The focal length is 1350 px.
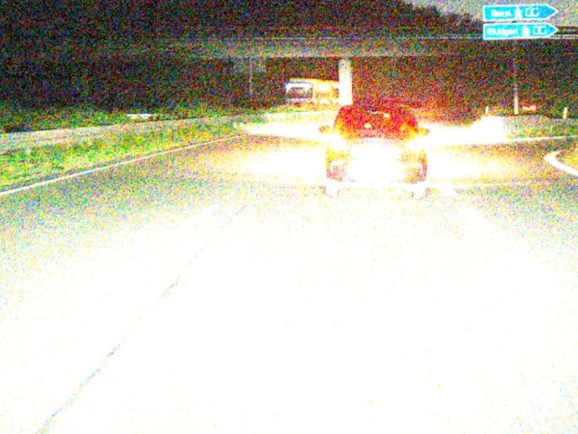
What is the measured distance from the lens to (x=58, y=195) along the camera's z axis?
21.2 metres

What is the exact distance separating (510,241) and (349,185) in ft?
18.0

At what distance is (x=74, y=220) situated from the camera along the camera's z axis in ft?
55.5

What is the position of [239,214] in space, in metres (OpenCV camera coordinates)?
(-0.65, -0.03, 18.12)

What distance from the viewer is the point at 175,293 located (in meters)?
10.8

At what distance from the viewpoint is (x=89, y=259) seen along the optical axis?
42.5 ft

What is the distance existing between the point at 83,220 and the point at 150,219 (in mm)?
848

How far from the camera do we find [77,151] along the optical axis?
31.3 m

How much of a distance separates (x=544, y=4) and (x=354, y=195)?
4695 cm

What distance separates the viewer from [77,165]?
2914cm

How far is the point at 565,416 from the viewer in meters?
6.82

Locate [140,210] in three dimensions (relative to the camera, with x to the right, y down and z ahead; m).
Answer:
(-2.02, -0.09, 18.61)

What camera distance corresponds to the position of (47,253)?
1348cm

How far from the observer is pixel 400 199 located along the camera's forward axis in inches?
845

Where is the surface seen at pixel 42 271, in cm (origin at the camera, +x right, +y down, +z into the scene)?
(-217, 45, 1207)

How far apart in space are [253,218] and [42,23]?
204 feet

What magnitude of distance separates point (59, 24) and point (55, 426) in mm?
72475
